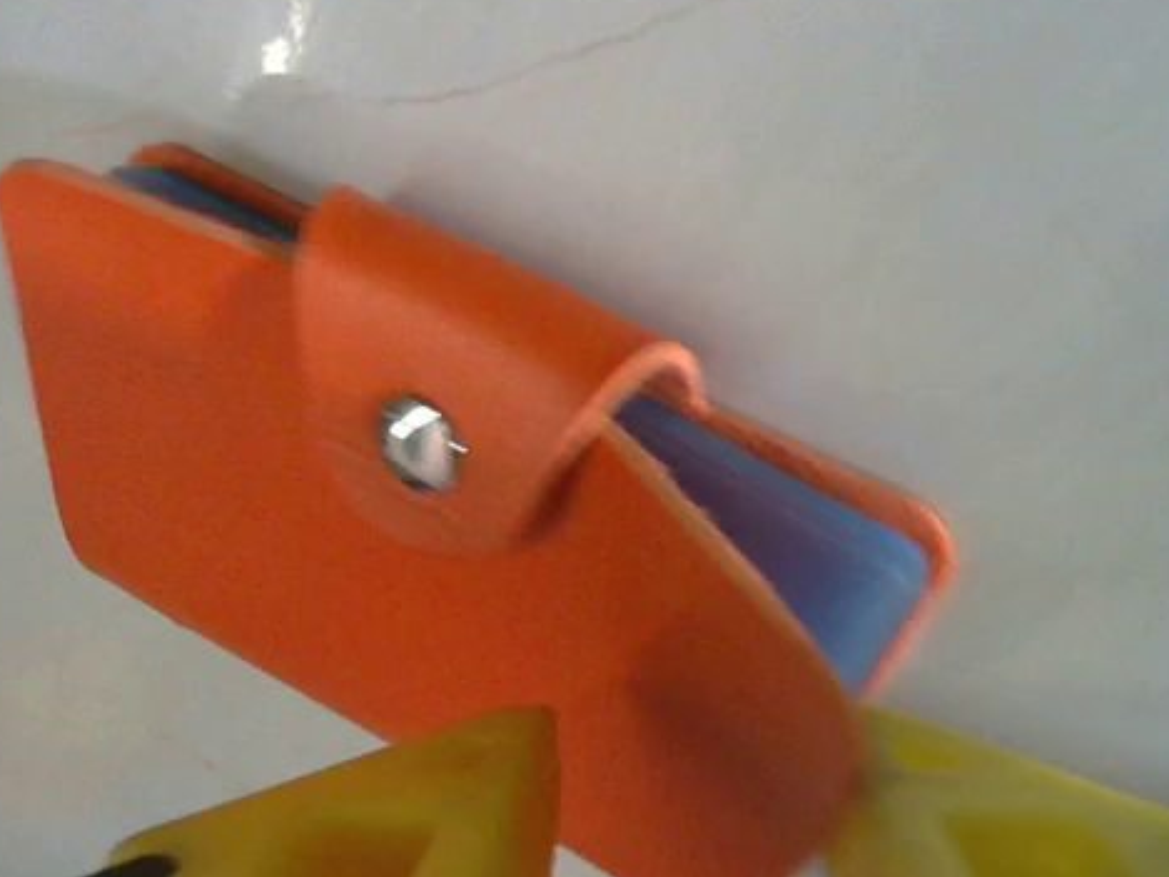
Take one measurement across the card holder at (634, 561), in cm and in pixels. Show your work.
Physical span ≈ 9.6 cm
Opposite edges: (5, 237), (858, 734)
Span in the image = √((858 − 5)² + (734 − 237)²) = 987 px
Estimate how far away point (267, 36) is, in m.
0.10
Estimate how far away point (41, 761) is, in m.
0.22
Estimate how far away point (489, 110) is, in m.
0.09
